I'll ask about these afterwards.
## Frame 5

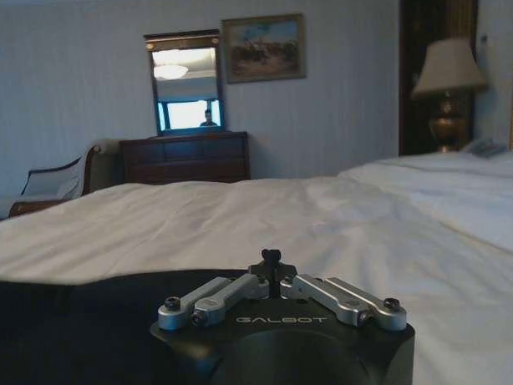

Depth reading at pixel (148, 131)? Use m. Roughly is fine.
3.4
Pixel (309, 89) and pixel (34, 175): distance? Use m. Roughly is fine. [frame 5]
3.0
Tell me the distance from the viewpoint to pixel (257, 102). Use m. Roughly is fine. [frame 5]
3.4
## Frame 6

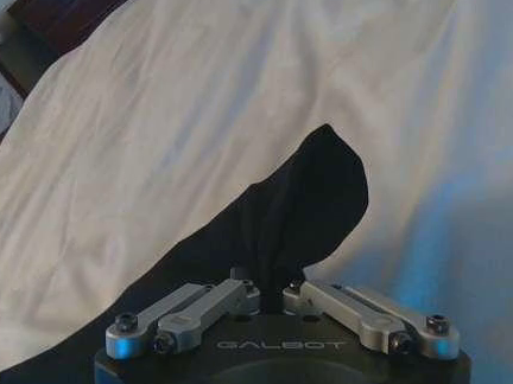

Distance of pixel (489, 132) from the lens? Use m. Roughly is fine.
0.3
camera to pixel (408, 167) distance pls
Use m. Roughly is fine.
0.3
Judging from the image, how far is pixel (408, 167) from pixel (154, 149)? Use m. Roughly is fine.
0.3
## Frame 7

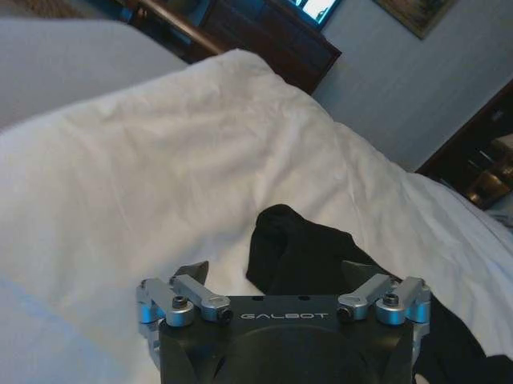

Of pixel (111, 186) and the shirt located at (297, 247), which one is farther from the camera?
shirt located at (297, 247)
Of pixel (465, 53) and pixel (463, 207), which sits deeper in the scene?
pixel (465, 53)
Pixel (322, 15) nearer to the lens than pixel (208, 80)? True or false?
false
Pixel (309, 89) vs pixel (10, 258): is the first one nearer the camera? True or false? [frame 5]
false
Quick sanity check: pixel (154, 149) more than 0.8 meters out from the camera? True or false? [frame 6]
false
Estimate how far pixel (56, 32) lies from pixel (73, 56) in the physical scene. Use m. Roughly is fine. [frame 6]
1.8
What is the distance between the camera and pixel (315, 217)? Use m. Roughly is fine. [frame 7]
0.5
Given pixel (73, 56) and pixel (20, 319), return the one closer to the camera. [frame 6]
pixel (20, 319)
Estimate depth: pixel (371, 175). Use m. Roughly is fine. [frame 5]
1.2
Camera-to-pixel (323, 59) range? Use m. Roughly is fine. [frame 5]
3.3
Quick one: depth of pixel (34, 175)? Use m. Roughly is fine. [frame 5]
3.4
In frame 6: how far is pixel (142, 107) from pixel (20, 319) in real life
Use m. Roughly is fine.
0.3
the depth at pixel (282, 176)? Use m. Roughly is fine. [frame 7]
0.6
